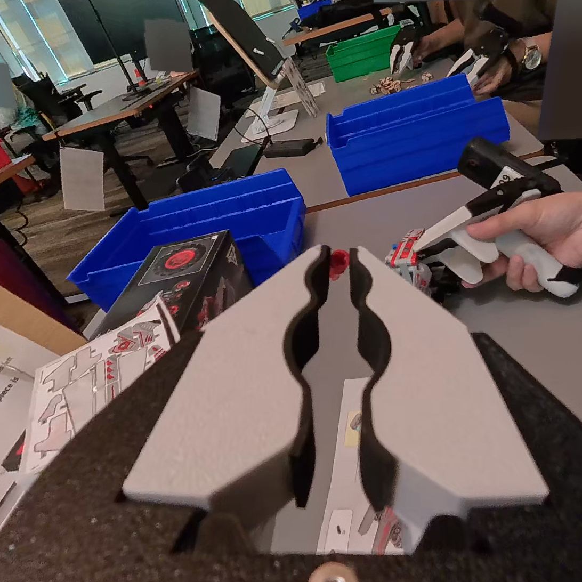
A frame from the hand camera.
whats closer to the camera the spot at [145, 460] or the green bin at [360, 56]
The spot at [145, 460] is closer.
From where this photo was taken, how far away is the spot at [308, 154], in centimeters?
It's 104.4cm away.
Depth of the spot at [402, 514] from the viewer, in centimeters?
The spot at [402, 514] sits about 7.0cm away.
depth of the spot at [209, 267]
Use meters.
Estimated at 0.411m.
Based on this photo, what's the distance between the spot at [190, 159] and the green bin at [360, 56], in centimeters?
299.5cm
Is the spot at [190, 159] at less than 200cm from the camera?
no
